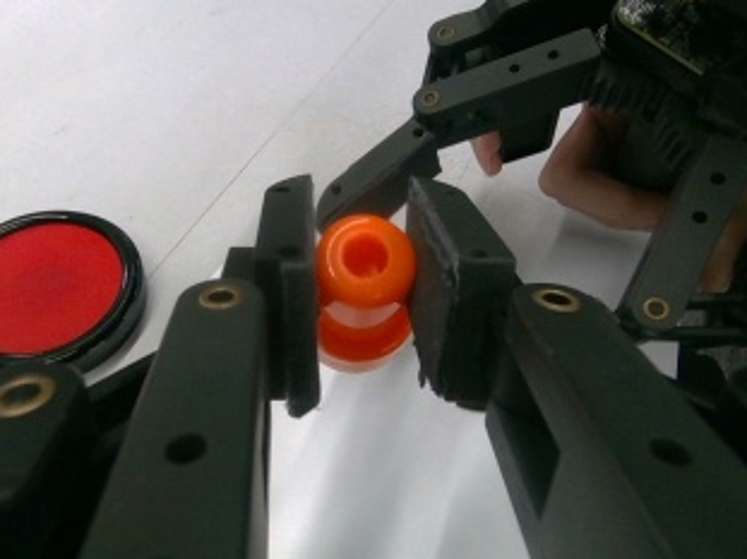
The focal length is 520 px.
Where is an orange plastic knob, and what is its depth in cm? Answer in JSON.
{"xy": [363, 248], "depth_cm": 10.4}
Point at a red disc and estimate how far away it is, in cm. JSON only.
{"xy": [39, 289], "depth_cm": 18.4}
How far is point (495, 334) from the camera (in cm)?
8.3
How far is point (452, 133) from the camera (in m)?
0.148
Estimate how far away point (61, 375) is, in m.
0.062
